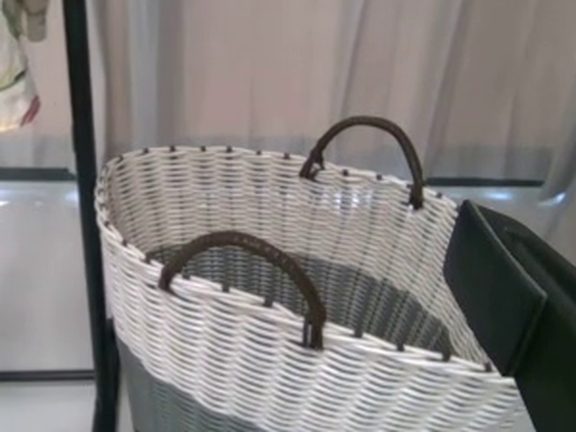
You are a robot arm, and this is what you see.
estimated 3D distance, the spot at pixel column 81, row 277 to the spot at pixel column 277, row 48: 71.2 centimeters
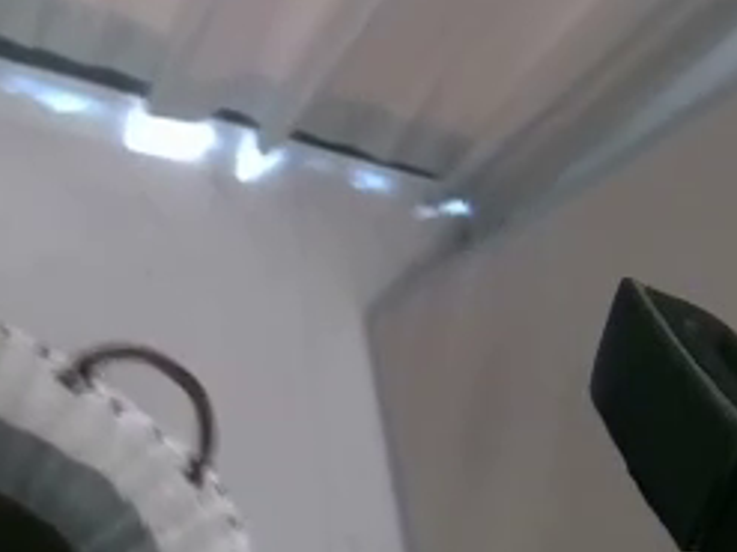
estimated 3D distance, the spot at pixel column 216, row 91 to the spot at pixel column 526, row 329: 61.9 centimeters
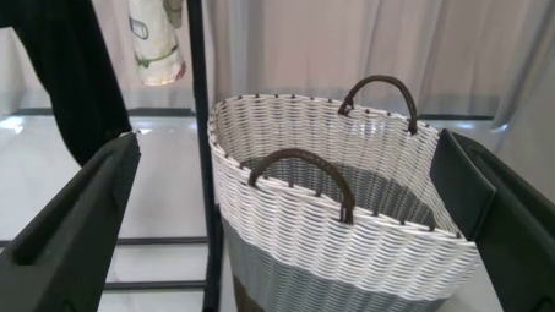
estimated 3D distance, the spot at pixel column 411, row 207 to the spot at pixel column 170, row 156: 87.7 centimeters
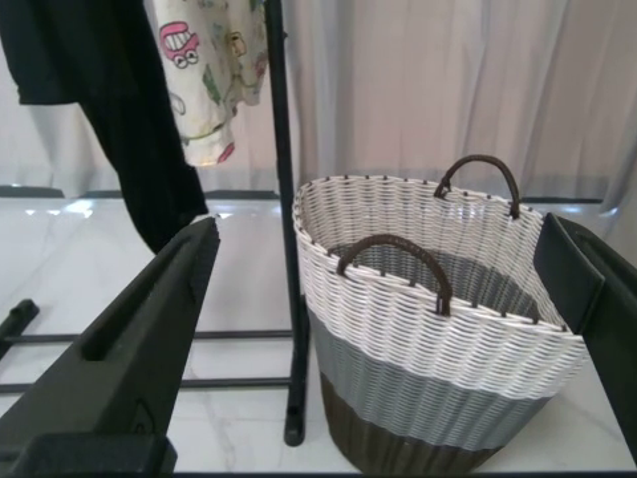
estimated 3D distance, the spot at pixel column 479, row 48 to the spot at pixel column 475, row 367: 114.0 centimeters
